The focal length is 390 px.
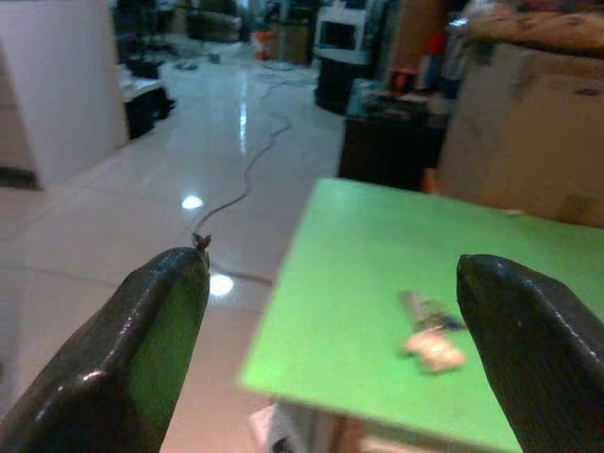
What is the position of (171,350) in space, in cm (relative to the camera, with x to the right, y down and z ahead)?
(-2.7, 2.4, 7.6)

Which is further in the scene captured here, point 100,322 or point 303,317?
point 303,317

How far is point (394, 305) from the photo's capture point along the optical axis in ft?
1.356

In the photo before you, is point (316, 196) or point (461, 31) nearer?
point (316, 196)

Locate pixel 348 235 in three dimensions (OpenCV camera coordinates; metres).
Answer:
(0.060, 0.008, 0.533)

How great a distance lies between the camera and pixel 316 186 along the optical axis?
26.62 inches

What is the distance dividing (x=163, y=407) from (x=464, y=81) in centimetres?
95.7

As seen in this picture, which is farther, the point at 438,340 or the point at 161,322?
the point at 438,340

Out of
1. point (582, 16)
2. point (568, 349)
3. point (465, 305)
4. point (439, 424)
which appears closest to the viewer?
point (568, 349)

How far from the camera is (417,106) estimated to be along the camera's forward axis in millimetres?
1029

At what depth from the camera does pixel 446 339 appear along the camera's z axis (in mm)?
347

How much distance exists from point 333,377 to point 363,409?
0.116 ft

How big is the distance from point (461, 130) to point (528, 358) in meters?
0.859

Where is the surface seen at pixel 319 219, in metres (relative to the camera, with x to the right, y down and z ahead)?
(0.020, -0.015, 0.567)

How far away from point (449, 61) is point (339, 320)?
3.406 feet

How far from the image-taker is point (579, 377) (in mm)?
60

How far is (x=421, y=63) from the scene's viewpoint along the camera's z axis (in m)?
1.207

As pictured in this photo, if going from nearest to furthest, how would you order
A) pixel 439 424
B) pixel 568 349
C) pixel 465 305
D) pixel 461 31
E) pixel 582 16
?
pixel 568 349 < pixel 465 305 < pixel 439 424 < pixel 582 16 < pixel 461 31

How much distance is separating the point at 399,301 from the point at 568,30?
0.540 meters

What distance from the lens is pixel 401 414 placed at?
0.302 metres

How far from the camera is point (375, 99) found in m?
1.041

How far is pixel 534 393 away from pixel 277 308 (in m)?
0.334

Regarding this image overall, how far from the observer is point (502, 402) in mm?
79
